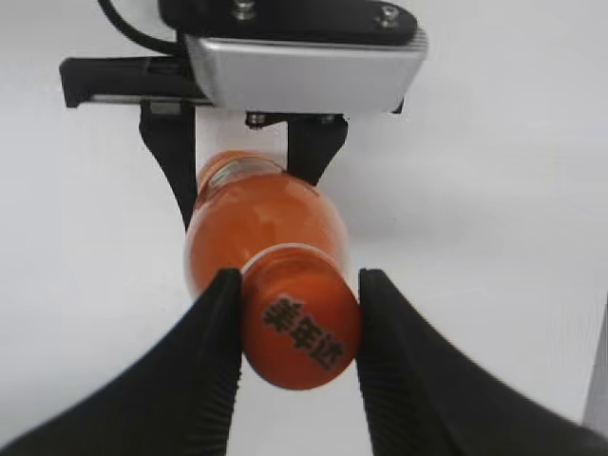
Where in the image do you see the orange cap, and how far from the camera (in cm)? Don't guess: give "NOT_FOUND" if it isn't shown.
<302, 329>, 10.4 cm
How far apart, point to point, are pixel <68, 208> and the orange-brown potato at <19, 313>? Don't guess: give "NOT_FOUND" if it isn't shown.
NOT_FOUND
